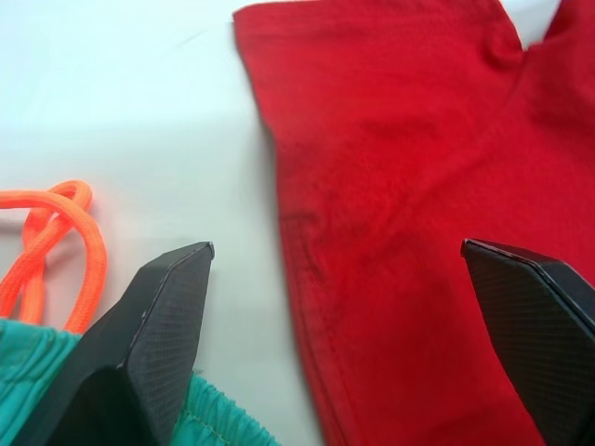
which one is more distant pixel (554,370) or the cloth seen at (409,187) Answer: the cloth seen at (409,187)
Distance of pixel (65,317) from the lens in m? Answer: 0.098 m
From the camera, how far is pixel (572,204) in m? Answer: 0.118 m
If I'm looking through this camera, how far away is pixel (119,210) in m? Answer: 0.114 m
